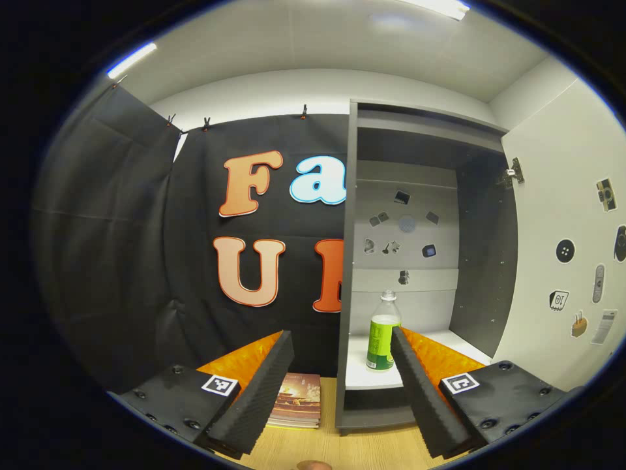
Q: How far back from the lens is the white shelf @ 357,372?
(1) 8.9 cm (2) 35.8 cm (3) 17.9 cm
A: 2
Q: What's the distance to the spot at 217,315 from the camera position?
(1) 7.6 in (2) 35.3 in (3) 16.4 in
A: 2
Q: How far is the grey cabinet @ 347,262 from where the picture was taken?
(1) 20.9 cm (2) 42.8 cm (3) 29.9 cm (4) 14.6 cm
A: 3
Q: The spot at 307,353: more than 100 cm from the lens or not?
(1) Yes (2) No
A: 2
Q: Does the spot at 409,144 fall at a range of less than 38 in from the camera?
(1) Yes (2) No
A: 1
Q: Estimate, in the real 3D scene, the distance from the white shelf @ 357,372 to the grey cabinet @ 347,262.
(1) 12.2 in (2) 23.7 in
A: 1
